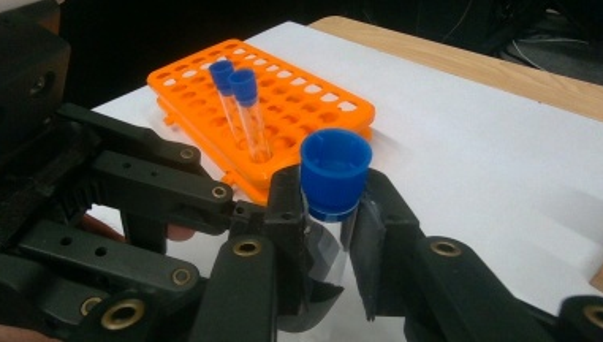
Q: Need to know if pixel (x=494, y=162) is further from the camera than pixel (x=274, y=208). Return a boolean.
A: true
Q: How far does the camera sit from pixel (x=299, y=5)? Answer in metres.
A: 1.393 m or so.
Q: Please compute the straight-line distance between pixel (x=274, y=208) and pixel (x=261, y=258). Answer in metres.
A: Somewhere around 0.015 m.
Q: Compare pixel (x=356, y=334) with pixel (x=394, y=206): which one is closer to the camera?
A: Pixel (x=394, y=206).
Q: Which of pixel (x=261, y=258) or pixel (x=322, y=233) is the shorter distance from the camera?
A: The nearer one is pixel (x=261, y=258).
